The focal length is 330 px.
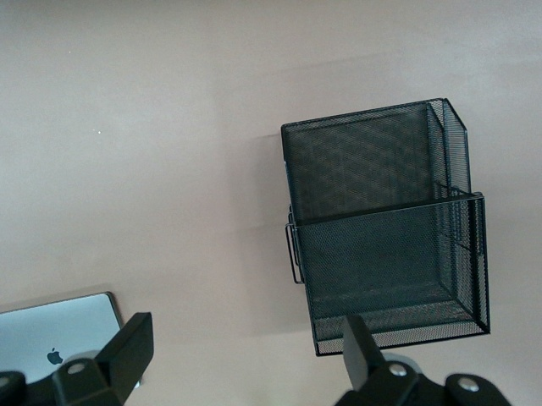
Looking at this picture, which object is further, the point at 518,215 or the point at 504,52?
the point at 518,215

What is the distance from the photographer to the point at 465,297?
1.641 ft

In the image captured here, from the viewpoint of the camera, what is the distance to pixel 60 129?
1.871 ft

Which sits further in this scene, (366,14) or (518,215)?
(518,215)

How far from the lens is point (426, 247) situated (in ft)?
1.92

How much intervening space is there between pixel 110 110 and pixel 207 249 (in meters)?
0.30

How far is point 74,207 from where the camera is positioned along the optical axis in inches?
23.50

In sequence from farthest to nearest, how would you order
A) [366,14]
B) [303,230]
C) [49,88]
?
[49,88]
[366,14]
[303,230]

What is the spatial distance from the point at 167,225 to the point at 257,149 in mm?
216

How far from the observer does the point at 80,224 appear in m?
0.60

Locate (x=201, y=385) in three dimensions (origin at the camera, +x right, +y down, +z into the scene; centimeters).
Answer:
(-14.6, 36.9, 66.2)

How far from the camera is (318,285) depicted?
608mm

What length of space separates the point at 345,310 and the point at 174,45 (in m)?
0.55

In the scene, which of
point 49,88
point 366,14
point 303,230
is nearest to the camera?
point 303,230

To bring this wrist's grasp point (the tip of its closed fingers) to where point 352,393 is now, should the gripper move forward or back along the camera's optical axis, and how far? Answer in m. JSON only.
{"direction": "back", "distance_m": 0.075}

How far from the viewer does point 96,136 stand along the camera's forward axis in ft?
1.87

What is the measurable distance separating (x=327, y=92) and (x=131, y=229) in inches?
16.72

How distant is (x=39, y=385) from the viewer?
0.11m

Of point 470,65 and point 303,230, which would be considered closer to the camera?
point 303,230

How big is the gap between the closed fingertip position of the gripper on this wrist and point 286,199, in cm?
42.5

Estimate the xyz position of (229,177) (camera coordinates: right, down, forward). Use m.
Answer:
(-0.076, -0.048, 0.577)

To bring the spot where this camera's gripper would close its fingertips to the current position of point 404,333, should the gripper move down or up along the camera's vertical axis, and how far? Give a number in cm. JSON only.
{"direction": "down", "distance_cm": 13.1}

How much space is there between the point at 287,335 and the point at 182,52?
545mm

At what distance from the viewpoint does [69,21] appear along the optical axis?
535 millimetres

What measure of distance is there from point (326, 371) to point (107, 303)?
44.7 cm

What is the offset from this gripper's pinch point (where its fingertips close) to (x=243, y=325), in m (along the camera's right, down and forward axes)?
(-0.046, 0.174, 0.469)

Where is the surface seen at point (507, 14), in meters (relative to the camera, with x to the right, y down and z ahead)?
(0.369, -0.298, 0.511)
